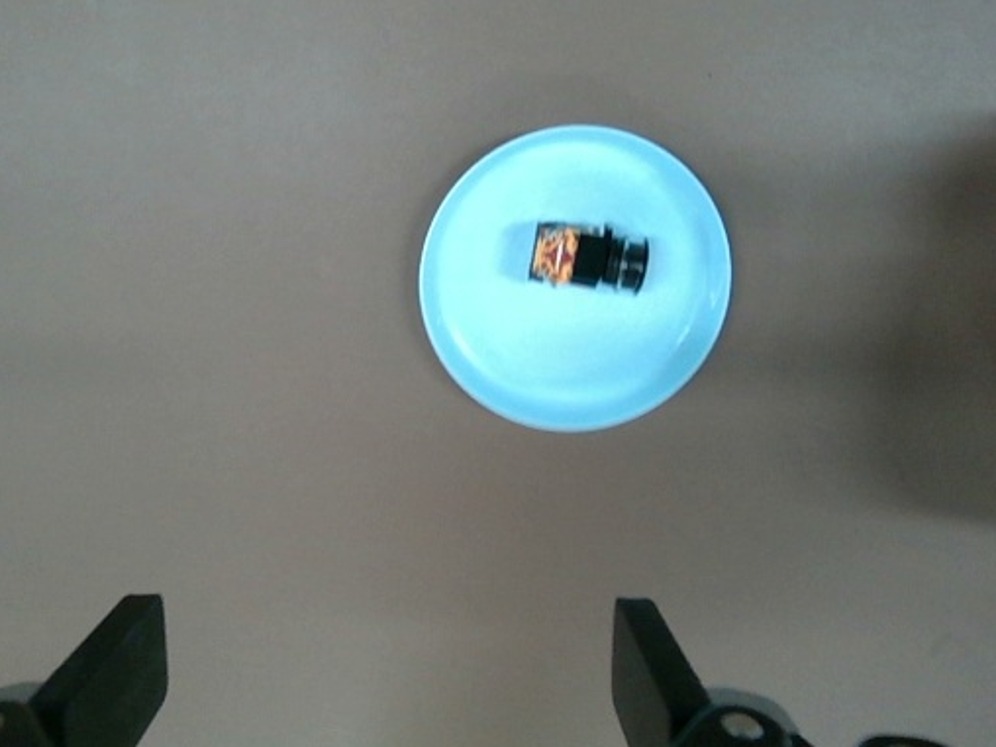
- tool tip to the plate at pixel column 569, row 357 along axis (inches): 12.8
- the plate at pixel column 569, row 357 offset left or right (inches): right 3.7
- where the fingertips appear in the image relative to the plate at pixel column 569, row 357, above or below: below
